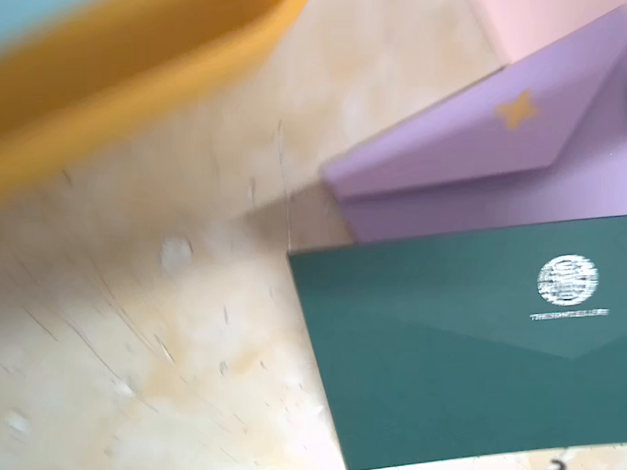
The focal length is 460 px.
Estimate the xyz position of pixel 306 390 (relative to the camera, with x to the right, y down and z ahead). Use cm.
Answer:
(-0.1, 6.9, 23.0)

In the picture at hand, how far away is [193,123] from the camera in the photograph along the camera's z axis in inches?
9.10

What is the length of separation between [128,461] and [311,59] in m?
0.186

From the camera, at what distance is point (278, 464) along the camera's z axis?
0.746 feet

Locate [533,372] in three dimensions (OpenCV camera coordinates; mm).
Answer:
(90, 53, 175)

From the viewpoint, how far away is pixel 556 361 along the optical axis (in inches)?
6.70

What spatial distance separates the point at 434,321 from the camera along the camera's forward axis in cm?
17.7

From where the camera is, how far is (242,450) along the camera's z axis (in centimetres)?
22.6

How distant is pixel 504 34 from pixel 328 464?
0.237 metres

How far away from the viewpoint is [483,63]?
0.817ft

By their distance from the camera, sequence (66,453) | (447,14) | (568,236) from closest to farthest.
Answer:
(568,236), (66,453), (447,14)

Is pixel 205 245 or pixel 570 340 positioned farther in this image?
pixel 205 245

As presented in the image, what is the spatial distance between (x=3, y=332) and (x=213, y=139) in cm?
10.6

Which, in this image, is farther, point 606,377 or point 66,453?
point 66,453

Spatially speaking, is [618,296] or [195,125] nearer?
[618,296]

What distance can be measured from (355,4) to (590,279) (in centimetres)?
17.4

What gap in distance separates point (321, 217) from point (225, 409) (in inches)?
3.63

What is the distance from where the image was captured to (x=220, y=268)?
22.9cm

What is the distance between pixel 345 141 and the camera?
0.782ft

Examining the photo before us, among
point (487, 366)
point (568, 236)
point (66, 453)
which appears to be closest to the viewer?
point (568, 236)

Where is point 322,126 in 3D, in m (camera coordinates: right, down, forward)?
(0.007, -0.050, 0.237)

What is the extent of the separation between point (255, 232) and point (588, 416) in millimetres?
169

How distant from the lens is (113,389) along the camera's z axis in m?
0.223
